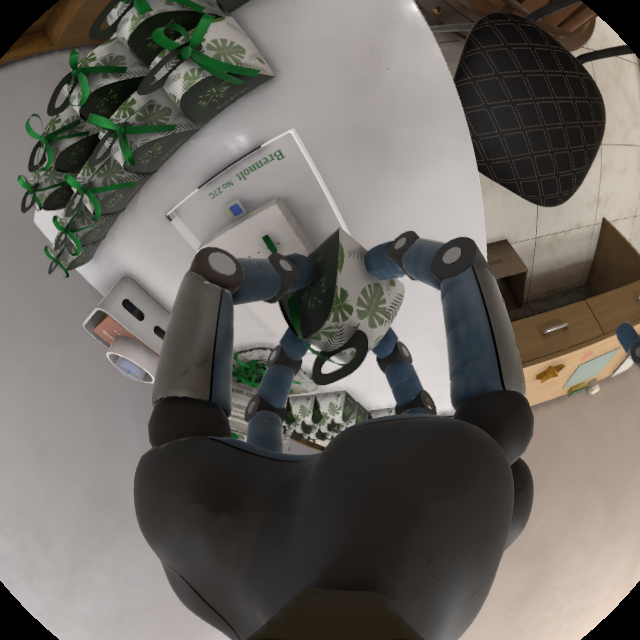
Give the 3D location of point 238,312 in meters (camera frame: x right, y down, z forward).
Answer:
(-0.110, -0.010, 0.324)

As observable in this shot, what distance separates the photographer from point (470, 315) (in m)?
0.063

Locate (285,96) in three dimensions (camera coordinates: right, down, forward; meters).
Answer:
(-0.025, -0.161, 0.127)

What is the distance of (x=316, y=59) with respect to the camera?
0.103 meters

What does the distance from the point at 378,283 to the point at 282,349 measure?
8.1 cm

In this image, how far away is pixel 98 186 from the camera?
5.11 inches

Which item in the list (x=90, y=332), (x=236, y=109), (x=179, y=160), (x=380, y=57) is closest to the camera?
(x=380, y=57)

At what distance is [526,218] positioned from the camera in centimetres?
77.5

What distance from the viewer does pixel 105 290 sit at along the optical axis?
0.311 meters

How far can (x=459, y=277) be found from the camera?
74 millimetres

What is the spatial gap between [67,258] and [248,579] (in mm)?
351

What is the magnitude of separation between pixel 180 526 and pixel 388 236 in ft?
0.779

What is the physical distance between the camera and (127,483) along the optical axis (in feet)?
1.091

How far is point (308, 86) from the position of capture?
12.1cm

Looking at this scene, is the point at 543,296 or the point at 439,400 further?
the point at 543,296

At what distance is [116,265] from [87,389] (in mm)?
284

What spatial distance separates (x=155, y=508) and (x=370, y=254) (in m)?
0.146

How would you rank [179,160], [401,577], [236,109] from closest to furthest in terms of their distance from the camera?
[401,577] → [236,109] → [179,160]

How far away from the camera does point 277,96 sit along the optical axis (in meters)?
0.127

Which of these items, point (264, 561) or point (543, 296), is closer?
point (264, 561)

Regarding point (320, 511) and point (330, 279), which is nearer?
point (320, 511)

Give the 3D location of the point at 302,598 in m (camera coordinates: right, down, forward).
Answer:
(-0.002, 0.030, 0.015)

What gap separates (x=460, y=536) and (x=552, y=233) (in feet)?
4.679
